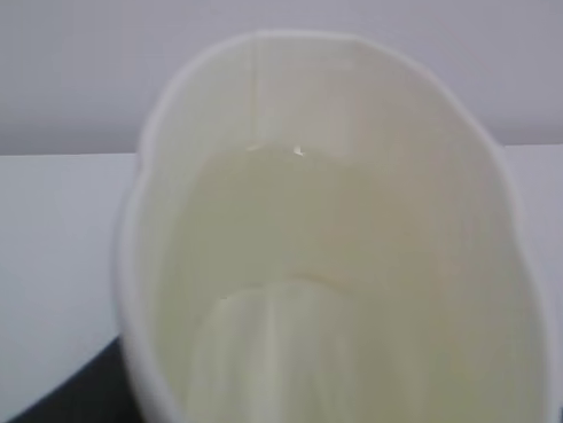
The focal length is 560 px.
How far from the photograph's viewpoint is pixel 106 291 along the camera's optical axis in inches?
10.19

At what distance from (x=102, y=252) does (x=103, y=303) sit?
0.032 meters

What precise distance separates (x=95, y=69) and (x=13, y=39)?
0.146 ft

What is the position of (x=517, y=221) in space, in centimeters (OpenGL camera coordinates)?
(14.1, -0.6, -33.8)

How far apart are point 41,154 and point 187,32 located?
4.96 inches

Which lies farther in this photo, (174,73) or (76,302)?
(174,73)

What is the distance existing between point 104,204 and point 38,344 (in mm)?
91

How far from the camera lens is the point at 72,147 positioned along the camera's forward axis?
0.363 m

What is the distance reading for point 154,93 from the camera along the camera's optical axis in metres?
0.347

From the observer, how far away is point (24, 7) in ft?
0.948

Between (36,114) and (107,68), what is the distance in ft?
0.176

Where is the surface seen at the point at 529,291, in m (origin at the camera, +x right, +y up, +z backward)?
(0.127, -0.041, -0.293)

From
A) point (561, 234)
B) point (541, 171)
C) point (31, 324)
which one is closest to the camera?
point (31, 324)

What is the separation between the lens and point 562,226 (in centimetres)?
34.8

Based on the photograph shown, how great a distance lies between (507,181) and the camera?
0.366 meters

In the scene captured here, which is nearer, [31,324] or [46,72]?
[31,324]

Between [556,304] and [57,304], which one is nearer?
[57,304]

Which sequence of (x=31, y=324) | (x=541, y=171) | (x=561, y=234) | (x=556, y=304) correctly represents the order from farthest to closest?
(x=541, y=171), (x=561, y=234), (x=556, y=304), (x=31, y=324)

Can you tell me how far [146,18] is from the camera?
0.308m

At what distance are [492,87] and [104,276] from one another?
29.8 centimetres

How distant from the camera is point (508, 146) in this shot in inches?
16.43

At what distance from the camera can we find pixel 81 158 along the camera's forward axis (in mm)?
332

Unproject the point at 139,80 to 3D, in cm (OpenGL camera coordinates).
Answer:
(-8.6, 7.9, -33.7)
